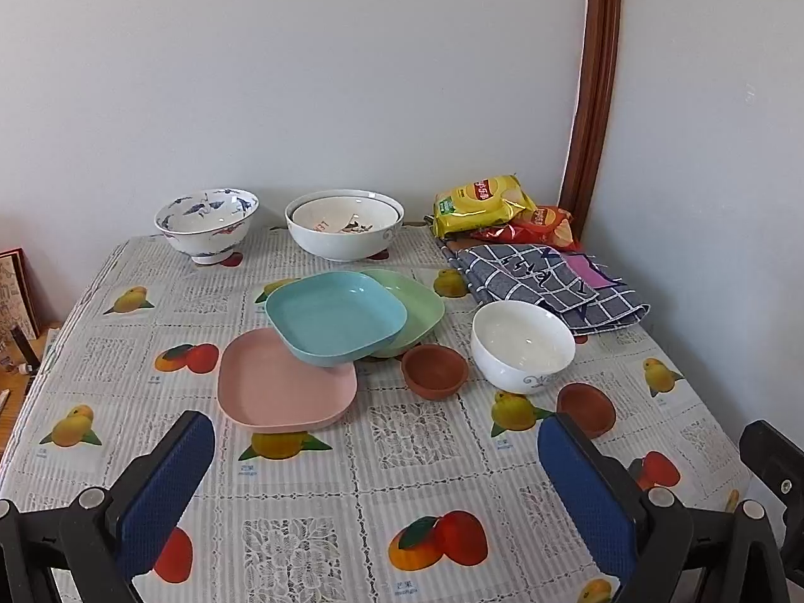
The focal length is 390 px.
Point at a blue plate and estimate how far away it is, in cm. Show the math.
Position in the image: (336, 316)
Edge pixels: (281, 336), (393, 297)
Apparent span = sqrt((393 - 281)^2 + (336 - 297)^2) = 119 px
Real span: about 13.6 cm
Distance = focal length * real span / apparent span = 390 * 13.6 / 119 = 44.6 cm
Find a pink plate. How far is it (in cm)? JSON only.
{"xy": [266, 390], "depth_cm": 39.6}
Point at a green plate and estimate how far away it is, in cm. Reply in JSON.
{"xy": [423, 305], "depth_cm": 51.6}
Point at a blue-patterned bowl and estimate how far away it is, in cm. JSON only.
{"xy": [206, 231], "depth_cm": 52.6}
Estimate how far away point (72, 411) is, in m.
0.337
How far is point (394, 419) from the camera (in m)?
0.382
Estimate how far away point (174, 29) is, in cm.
48.7
